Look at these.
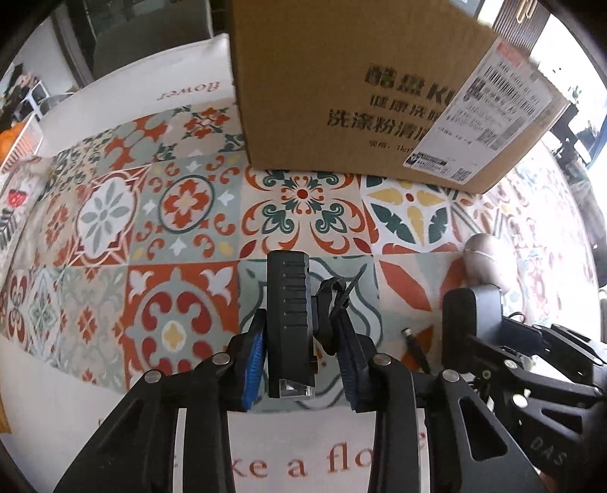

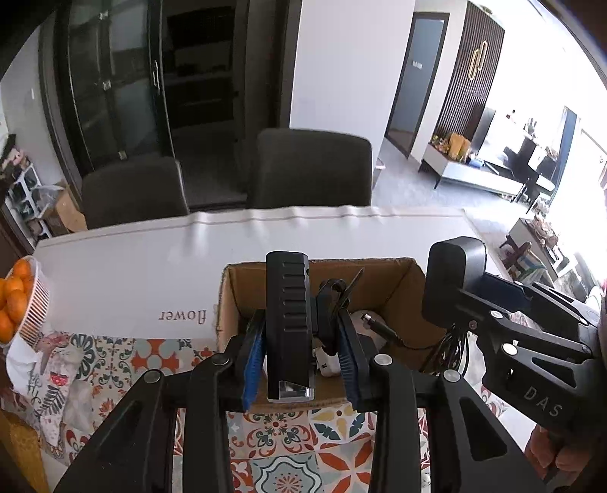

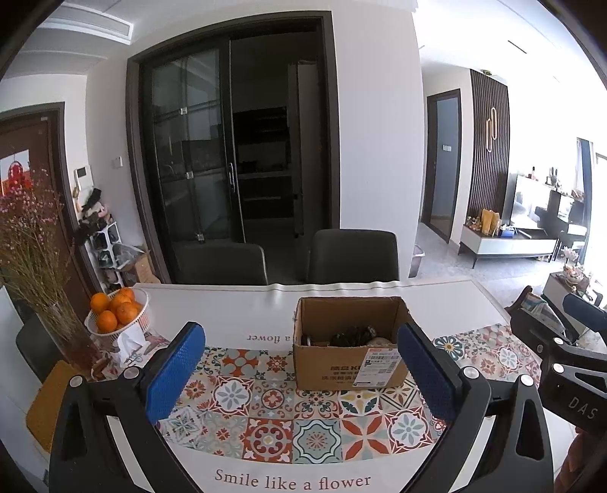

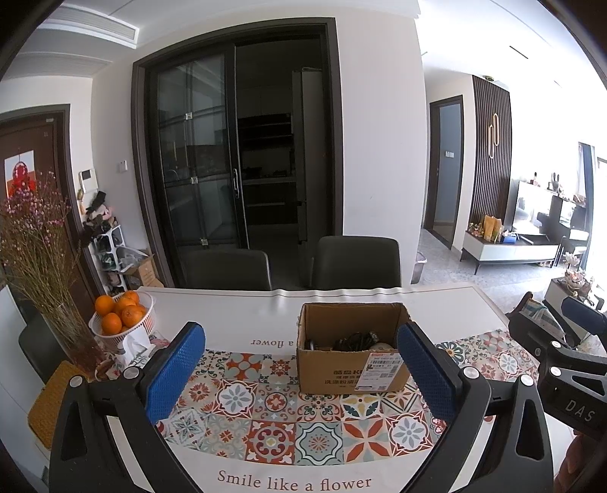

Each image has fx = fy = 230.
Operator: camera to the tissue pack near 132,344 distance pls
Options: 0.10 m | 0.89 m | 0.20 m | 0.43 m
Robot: 0.43 m
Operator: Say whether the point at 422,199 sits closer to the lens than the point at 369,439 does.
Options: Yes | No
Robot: No
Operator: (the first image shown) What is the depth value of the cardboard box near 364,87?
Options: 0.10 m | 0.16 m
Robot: 0.10 m
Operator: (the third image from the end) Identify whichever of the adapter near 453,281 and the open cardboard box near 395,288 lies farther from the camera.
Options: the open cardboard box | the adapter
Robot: the open cardboard box
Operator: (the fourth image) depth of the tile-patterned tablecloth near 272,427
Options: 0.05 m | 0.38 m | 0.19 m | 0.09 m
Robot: 0.38 m
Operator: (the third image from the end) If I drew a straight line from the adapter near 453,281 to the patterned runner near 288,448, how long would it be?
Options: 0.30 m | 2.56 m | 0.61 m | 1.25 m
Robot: 0.30 m
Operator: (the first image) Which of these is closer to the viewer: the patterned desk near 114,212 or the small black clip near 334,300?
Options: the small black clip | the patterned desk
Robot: the small black clip
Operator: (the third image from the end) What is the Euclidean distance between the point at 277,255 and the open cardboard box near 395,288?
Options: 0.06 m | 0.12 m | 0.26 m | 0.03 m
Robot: 0.26 m
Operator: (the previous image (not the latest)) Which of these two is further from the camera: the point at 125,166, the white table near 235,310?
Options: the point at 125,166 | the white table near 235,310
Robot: the point at 125,166
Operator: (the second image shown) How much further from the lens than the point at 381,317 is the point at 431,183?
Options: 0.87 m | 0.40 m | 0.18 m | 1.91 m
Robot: 1.91 m
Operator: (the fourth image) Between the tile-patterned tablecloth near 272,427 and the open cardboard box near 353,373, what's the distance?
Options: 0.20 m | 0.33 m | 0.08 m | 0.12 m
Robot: 0.20 m
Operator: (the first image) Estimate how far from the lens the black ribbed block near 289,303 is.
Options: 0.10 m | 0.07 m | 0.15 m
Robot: 0.10 m
